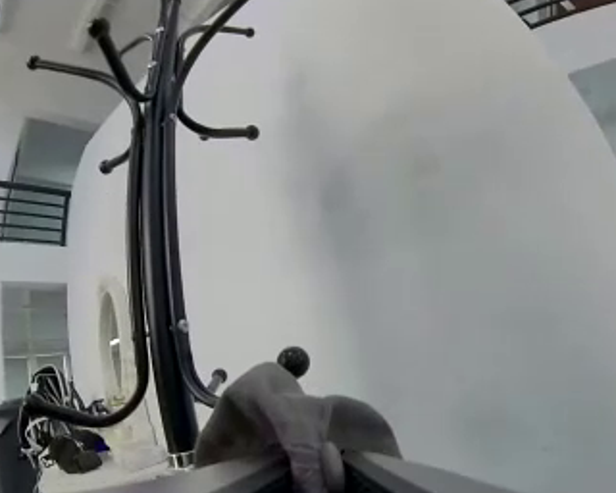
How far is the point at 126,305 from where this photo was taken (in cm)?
118.5

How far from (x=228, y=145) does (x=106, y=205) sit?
1.400m

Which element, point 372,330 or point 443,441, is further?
point 372,330

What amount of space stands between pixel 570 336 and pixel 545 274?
0.081 meters

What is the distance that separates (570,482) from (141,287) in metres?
0.553

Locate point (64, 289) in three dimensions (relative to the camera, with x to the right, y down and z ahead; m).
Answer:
(-3.249, 0.424, 3.244)

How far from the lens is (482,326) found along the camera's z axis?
329 millimetres

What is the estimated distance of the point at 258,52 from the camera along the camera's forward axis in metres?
0.792

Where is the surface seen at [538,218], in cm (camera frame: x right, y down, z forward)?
(28.8, -4.8, 31.1)

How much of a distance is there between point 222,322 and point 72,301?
292.0 centimetres

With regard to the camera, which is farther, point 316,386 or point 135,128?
point 316,386

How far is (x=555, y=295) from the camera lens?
279 mm

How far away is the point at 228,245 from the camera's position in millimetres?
720

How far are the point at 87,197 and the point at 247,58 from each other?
2338 mm

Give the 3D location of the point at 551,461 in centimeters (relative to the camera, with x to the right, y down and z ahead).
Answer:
(30.4, 25.0, 22.3)

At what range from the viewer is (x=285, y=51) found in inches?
28.05

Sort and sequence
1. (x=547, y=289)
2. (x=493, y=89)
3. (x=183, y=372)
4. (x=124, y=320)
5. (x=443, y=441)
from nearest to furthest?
1. (x=183, y=372)
2. (x=547, y=289)
3. (x=443, y=441)
4. (x=493, y=89)
5. (x=124, y=320)

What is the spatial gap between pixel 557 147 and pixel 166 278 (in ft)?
1.599

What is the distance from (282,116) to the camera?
66.9 cm

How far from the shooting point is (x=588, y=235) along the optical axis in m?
0.266

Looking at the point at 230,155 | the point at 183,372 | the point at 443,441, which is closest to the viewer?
the point at 183,372

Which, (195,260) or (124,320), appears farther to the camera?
(124,320)

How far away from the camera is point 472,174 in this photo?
37.8 centimetres
